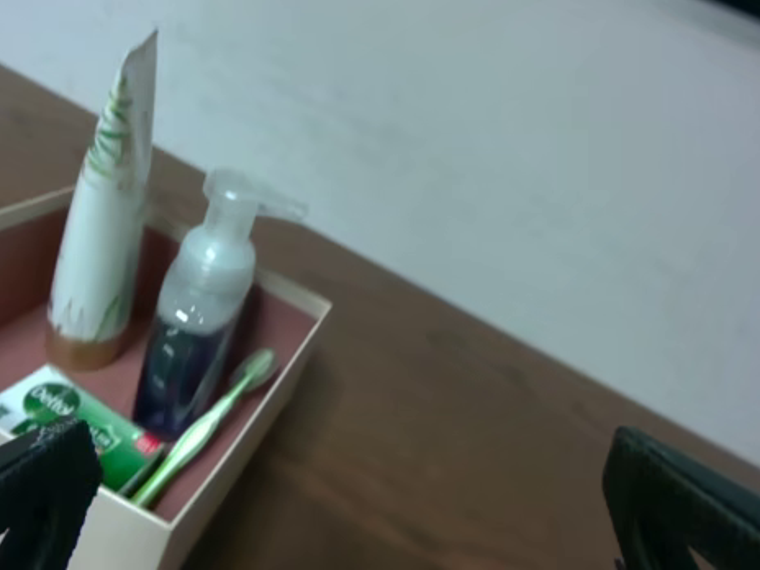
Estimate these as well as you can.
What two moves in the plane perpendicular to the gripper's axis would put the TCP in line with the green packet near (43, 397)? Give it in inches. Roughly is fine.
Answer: 6 to the left, 4 down
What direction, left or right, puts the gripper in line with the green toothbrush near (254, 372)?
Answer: left
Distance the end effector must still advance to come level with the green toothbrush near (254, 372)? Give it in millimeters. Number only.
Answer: 227
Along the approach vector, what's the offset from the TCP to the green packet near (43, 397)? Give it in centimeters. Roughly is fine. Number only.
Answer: 16
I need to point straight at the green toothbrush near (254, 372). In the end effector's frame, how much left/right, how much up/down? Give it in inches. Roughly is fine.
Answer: 2 to the left, 6 down
